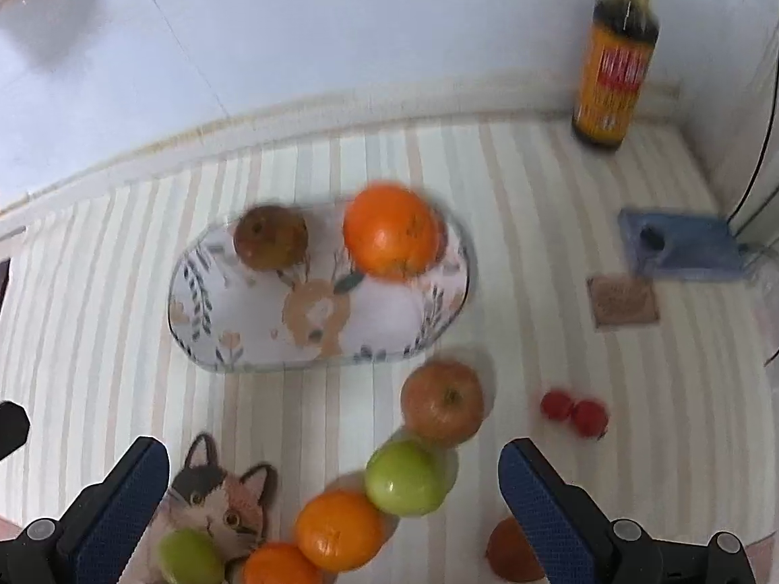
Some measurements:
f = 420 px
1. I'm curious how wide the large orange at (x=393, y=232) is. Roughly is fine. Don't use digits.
three inches
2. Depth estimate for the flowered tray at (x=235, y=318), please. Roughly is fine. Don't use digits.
fifteen inches
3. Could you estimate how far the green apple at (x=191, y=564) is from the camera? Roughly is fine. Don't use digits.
eleven inches
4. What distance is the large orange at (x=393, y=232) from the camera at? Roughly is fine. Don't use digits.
twelve inches
